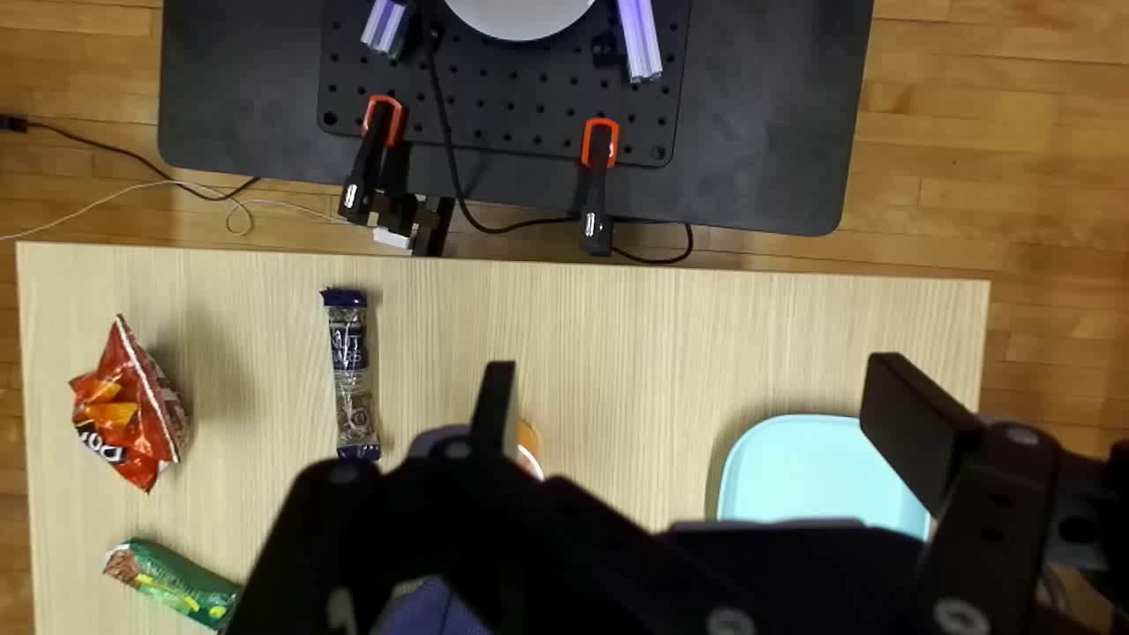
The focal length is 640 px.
Straight-line distance, the black robot stand seen at (x=758, y=132) to the nut bar seen at (x=352, y=370)? Roughly is fine. Approximately 417mm.
Ignore everything else; how wide is the red chip bag? Roughly is fine. Approximately 107mm.
how far is it the light-blue plate seen at (x=794, y=468) to the green-wrapped snack seen at (x=172, y=582)
Roughly is fine. Approximately 599mm.
